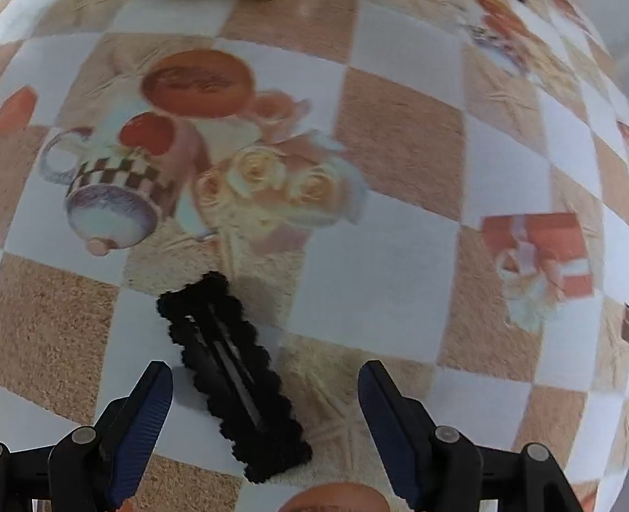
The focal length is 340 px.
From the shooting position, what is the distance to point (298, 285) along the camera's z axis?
0.423 feet

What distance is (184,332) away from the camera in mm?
115

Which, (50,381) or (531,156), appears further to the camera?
(531,156)

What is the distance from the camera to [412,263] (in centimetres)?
14.0

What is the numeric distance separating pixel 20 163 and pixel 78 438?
13.7 centimetres

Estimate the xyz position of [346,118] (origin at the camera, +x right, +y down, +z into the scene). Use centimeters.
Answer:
(1.6, -6.2, 14.5)

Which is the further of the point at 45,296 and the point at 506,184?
the point at 506,184

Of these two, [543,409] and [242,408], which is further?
[543,409]

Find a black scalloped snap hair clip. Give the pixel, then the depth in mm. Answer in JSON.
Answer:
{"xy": [234, 374], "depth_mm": 115}

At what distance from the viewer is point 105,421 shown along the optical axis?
0.217 ft

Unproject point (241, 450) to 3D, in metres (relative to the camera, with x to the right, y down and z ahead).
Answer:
(-0.026, 0.074, 0.113)

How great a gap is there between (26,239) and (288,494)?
0.523 ft

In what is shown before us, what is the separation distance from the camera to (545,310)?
0.498ft

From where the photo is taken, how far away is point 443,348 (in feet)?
0.448

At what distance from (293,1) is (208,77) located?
0.246 feet

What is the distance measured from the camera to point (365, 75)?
15.2 centimetres

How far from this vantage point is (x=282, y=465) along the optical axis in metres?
0.114

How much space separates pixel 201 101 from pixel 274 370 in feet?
0.387
